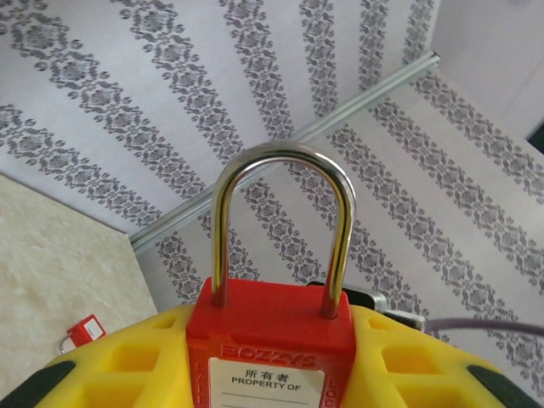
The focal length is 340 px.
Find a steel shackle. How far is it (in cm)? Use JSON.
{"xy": [284, 150], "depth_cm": 7.5}
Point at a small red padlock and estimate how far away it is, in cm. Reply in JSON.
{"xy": [87, 331], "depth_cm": 47.6}
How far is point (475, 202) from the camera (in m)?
0.75
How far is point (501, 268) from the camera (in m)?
0.70
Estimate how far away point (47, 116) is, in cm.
50.6
